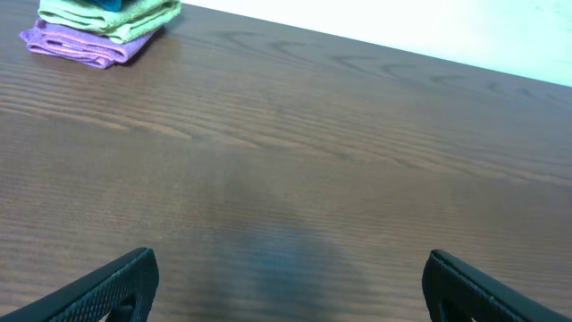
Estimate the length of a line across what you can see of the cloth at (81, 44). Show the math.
True size ≈ 13.2 cm
Edge pixels: (23, 38), (137, 50)
Apparent size = sqrt((137 - 23)^2 + (50 - 38)^2) = 115 px
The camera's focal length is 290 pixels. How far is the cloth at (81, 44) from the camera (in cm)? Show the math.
Distance from the camera = focal length * true size / apparent size = 290 * 13.2 / 115 = 33.3 cm
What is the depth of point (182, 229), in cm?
23.6
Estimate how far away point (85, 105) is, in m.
0.306
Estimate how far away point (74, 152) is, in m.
0.262
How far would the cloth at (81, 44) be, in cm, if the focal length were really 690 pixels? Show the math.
Distance from the camera = focal length * true size / apparent size = 690 * 13.2 / 115 = 79.2 cm
